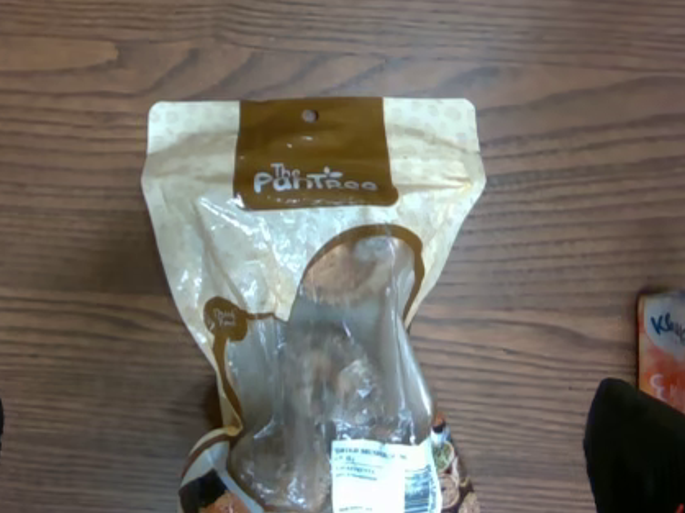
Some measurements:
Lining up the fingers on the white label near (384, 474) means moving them 45 millimeters right and 127 millimeters down.
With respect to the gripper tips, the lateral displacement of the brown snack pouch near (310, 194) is 13 millimeters right.
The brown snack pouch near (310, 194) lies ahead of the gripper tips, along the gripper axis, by 138 millimeters.
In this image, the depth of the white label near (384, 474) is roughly 230 millimeters.
